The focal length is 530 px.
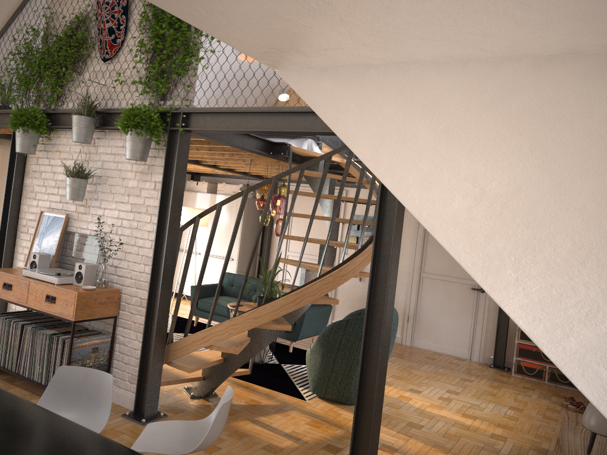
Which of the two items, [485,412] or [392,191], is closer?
[392,191]

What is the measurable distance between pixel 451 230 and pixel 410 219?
7.03 meters

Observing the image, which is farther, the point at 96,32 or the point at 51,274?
the point at 96,32

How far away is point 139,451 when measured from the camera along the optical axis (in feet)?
7.69

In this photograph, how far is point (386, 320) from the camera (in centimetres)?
326

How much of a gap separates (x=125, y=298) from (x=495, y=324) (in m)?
5.24

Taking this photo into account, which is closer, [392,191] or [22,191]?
[392,191]

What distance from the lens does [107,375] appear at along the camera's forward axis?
8.63ft

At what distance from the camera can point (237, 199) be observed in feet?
30.3

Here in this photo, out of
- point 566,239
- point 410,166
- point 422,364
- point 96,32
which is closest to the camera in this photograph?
point 566,239

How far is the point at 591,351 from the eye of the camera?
1.13 meters

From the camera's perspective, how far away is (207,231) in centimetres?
952

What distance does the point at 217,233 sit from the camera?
30.8 feet

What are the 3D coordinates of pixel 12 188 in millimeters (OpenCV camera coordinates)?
(-2972, -168, 5358)

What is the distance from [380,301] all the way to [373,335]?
223 millimetres

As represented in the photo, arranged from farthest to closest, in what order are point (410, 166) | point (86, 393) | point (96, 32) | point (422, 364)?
point (422, 364), point (96, 32), point (86, 393), point (410, 166)

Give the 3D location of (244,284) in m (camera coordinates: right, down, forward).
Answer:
(-0.48, 0.64, 4.23)

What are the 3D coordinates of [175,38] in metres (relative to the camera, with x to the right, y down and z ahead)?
(-1.06, -1.38, 4.35)

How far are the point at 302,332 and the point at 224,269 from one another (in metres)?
2.78

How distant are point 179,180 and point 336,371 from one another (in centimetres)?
234

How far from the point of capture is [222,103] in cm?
893

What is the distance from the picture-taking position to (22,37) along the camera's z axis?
6.01 metres

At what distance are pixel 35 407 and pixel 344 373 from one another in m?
3.41
